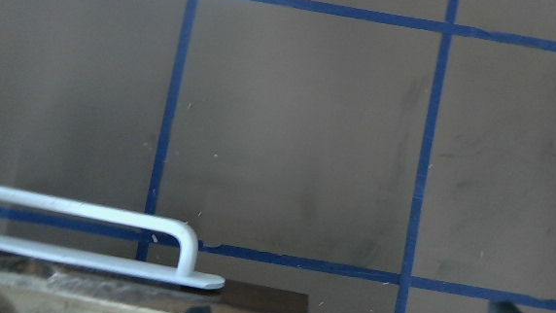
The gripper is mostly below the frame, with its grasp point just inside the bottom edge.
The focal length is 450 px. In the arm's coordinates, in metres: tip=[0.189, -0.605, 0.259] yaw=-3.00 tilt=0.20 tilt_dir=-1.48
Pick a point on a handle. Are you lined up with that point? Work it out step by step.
Handle: at (185, 276)
Going straight down, the gripper lands at: (327, 239)
Gap right in the image: about -0.089 m
Gap up in the image: about -0.006 m
Image right, in the arm's axes = (cos(yaw), sin(yaw)) = (cos(-3.00), sin(-3.00)) = (-0.990, -0.141)
Image up, in the arm's axes = (-sin(yaw), cos(yaw)) = (0.141, -0.990)
Move = gap right * image right + gap up * image up = -0.089 * (-0.990, -0.141) + (-0.006) * (0.141, -0.990) = (0.087, 0.018) m
Goal = tip + move = (0.189, -0.605) + (0.087, 0.018) = (0.276, -0.587) m
Length of the move = sqrt(0.087^2 + 0.018^2) = 0.089 m
Lined up (within 0.02 m)? 0.089 >= 0.02, so no
